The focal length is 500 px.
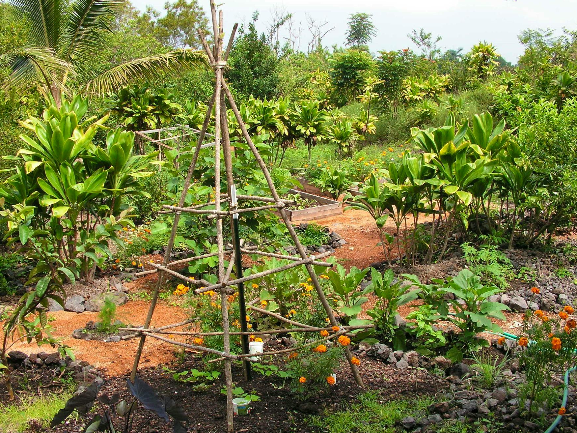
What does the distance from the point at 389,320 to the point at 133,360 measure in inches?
79.0

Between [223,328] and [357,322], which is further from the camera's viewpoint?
[357,322]

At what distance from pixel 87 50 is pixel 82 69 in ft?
1.29

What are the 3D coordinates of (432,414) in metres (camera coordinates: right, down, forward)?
(0.84, 1.15, 2.87)

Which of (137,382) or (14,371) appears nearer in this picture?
(137,382)

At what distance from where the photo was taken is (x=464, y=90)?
1733 centimetres

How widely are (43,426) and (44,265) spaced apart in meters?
1.52

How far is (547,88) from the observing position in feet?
36.2

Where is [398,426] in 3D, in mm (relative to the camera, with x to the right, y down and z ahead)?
(630, 1200, 2807)

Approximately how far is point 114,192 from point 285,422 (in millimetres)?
3131

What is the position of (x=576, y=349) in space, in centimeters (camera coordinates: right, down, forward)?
(167, 77, 285)

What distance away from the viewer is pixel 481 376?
3218 mm

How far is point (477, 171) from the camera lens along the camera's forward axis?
512 cm

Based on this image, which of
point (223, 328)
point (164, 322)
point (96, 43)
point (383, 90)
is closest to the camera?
point (223, 328)

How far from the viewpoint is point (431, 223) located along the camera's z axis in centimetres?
695

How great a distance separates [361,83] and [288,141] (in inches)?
261

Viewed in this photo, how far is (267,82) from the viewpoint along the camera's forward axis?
52.5 feet

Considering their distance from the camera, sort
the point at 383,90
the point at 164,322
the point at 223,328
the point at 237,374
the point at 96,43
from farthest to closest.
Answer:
the point at 383,90 → the point at 96,43 → the point at 164,322 → the point at 237,374 → the point at 223,328

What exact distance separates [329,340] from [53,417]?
173cm

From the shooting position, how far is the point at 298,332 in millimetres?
3650

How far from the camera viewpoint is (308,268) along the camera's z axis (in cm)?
330

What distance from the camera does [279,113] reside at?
10.3m

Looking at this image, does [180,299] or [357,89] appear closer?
[180,299]
